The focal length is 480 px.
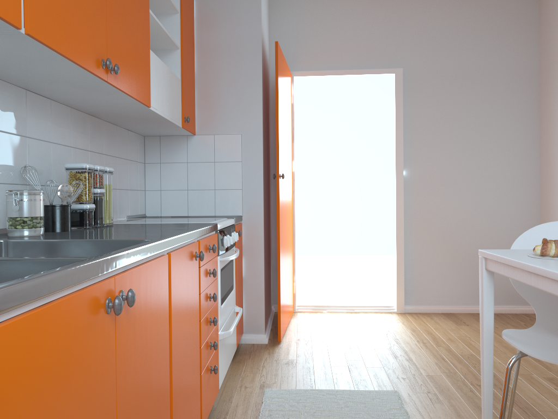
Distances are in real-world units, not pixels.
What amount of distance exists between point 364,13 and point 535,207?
2165 mm

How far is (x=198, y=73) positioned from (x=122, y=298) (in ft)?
8.18

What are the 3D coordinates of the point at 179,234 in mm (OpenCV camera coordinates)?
(-278, 99, 1581)

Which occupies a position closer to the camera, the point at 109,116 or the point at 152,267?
the point at 152,267

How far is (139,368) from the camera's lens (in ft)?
3.83

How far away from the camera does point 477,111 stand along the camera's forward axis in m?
4.04

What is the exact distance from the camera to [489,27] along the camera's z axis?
4.02 m

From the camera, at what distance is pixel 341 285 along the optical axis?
450 inches

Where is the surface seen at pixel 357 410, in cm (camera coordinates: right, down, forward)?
(43, 94, 220)

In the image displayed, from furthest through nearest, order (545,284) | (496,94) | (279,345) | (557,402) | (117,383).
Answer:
(496,94)
(279,345)
(557,402)
(545,284)
(117,383)

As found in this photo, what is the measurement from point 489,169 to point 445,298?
1134 millimetres

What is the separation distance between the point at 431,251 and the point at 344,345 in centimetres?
135

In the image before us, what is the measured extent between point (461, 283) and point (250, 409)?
2529mm

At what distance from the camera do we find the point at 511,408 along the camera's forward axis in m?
2.03

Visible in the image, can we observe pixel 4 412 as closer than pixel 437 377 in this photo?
Yes

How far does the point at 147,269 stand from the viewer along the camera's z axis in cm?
123

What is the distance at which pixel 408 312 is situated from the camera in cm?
408

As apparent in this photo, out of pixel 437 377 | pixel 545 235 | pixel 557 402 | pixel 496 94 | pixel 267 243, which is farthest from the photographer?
pixel 496 94

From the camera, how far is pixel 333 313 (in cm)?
407

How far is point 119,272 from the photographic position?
1.07 m

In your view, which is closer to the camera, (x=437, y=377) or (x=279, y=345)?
(x=437, y=377)

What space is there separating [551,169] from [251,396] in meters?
3.01

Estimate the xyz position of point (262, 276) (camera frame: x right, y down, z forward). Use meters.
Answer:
(-0.01, 0.49, 3.27)
